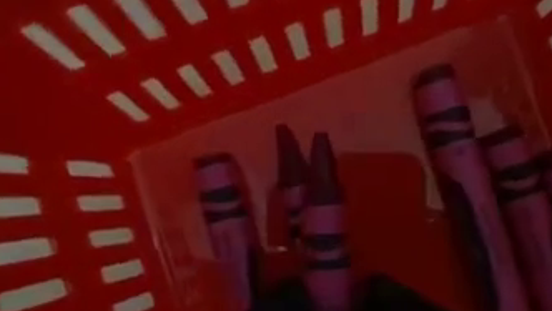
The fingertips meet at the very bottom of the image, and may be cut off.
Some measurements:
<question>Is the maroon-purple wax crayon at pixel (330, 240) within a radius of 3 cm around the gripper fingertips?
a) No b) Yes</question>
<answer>b</answer>
